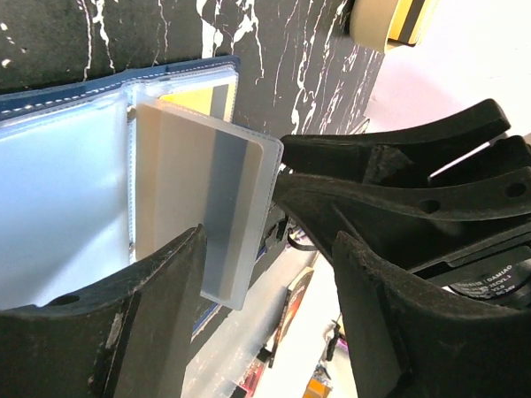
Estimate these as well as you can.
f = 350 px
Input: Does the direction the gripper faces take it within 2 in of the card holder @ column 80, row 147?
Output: No
